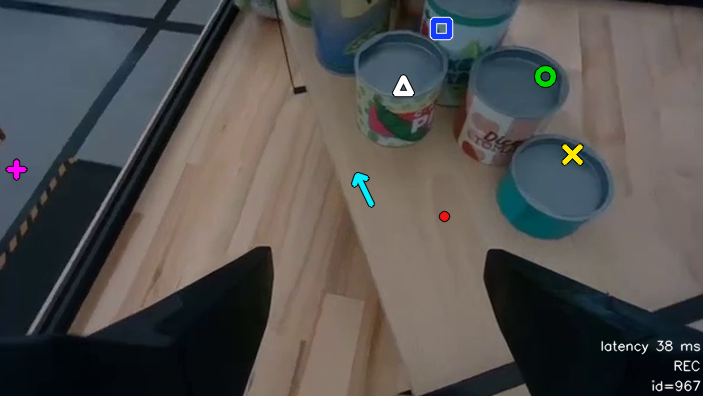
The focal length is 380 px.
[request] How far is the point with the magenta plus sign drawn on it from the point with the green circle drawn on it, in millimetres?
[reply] Approx. 2066 mm
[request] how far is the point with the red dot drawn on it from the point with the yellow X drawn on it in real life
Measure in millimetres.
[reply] Approx. 96 mm
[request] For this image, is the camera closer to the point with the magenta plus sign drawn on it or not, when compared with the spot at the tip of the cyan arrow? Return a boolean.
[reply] False
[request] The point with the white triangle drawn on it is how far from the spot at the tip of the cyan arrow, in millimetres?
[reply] Approx. 73 mm
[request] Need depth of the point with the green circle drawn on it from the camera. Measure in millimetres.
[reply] Approx. 261 mm
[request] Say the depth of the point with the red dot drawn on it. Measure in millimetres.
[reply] Approx. 269 mm
